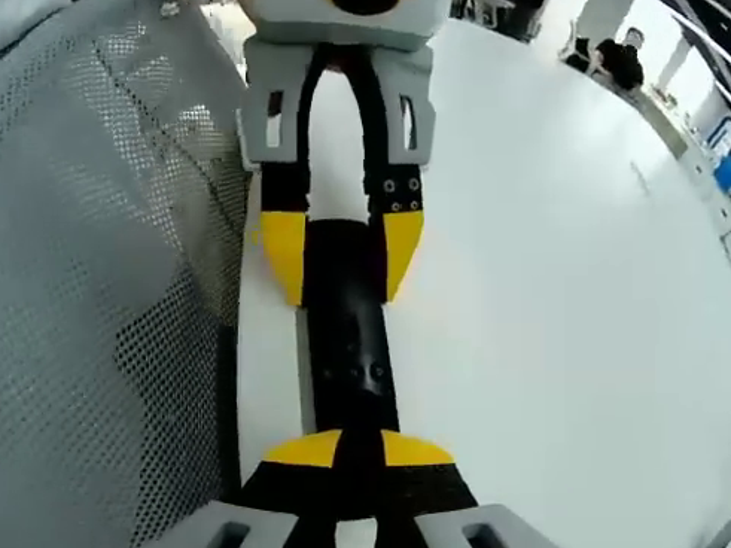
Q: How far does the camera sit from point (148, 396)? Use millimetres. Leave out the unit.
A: 117
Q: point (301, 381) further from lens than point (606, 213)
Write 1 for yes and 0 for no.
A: 0
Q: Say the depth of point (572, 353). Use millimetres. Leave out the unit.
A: 179
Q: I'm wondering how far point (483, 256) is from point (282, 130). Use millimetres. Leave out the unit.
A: 146
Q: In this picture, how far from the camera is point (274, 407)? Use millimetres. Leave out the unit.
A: 133
